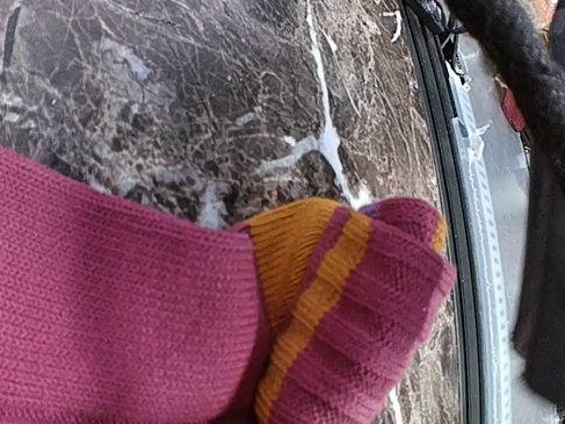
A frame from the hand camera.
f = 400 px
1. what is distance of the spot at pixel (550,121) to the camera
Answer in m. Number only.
0.060
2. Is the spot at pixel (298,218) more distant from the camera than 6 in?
no
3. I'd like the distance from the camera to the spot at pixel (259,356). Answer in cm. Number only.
8.7
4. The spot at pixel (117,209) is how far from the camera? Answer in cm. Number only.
7.4
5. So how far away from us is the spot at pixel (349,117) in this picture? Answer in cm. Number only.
16.9
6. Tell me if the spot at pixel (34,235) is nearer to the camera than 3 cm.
no
